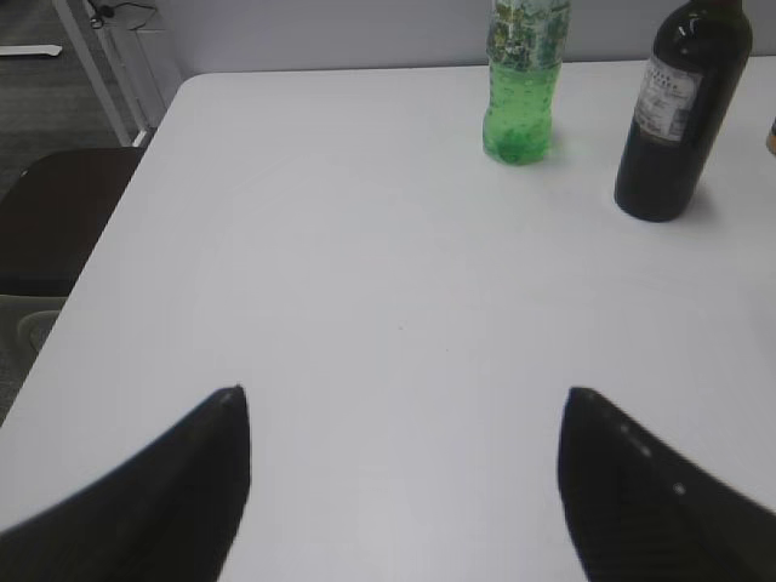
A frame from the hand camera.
Operator: Where does the bottle at (701, 49) sit relative to the end effector, in its frame, along all three axes, in mm?
Robot: 192 millimeters to the right, 73 millimeters up and 306 millimeters forward
